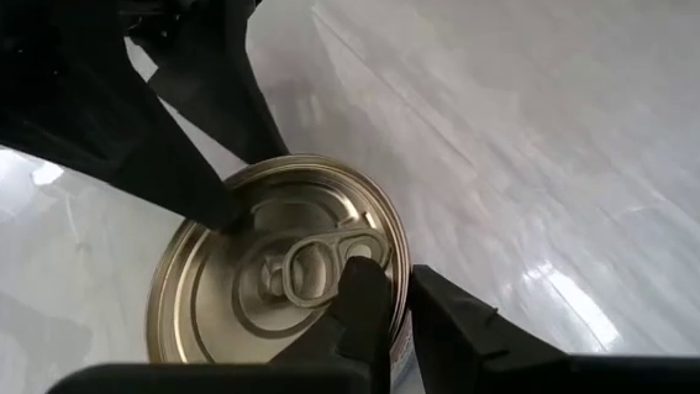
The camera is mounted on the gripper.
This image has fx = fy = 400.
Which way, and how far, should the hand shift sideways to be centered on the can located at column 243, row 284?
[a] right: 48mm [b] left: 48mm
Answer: b
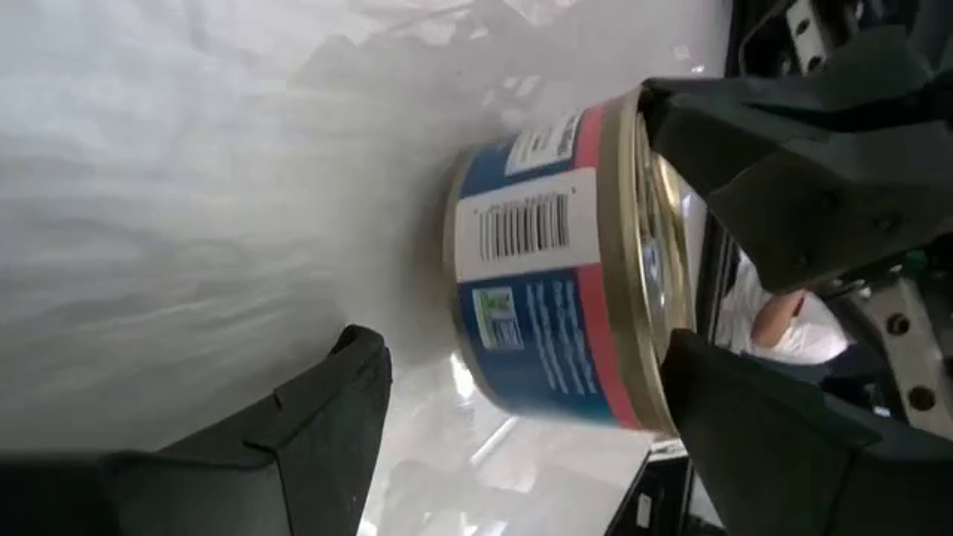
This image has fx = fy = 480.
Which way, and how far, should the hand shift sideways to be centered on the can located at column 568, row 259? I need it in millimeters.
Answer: right: 9mm
